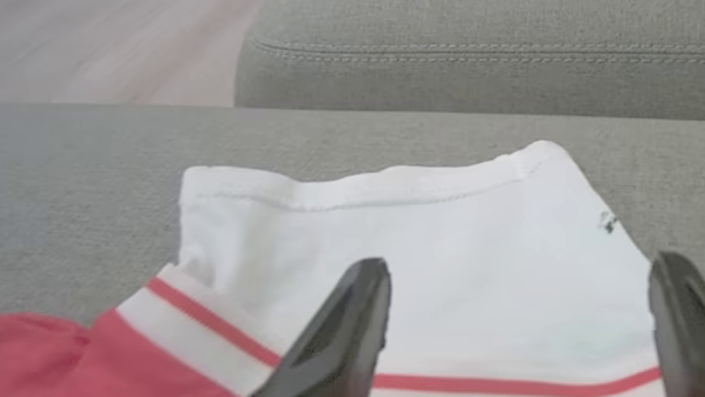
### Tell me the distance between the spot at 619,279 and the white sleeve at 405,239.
6.6 centimeters.

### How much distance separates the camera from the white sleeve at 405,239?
19.9 centimeters.

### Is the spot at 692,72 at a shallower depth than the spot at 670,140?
Nope.

